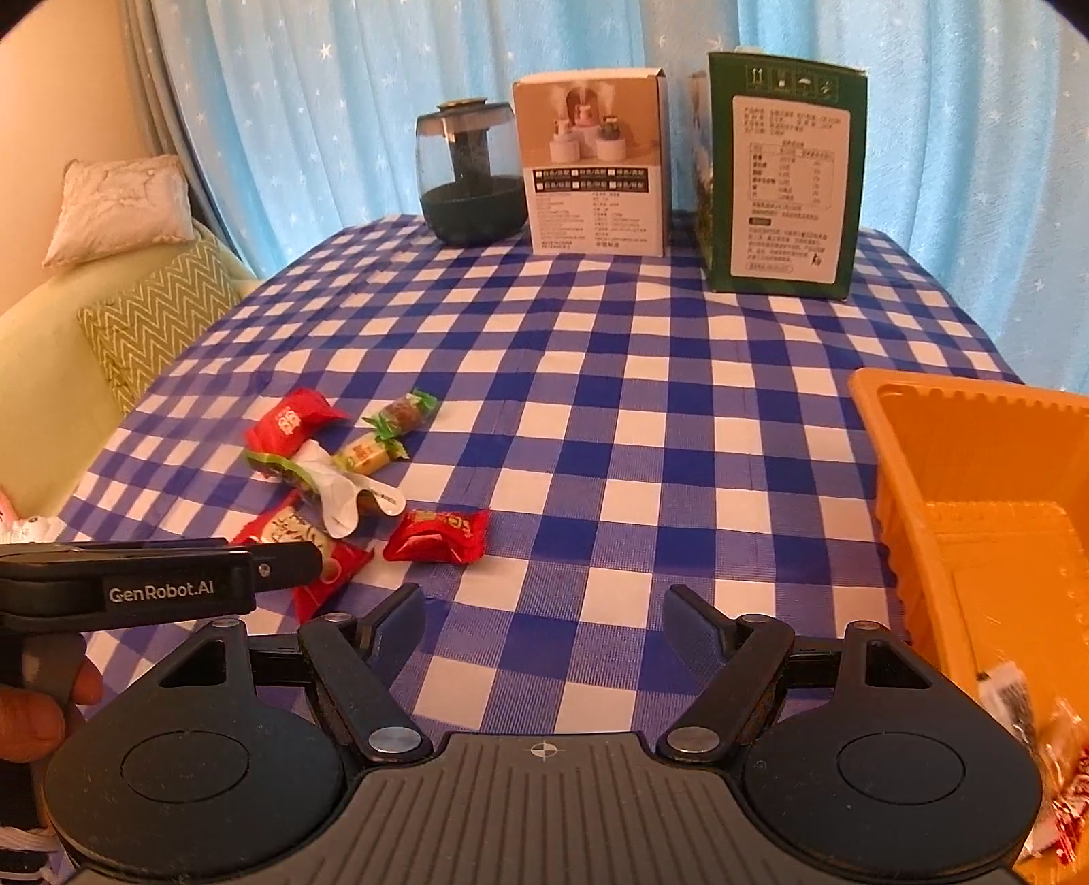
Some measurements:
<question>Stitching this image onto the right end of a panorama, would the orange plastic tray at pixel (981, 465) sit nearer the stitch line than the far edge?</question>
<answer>No</answer>
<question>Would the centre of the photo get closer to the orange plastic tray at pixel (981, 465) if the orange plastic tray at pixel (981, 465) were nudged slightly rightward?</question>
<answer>No</answer>
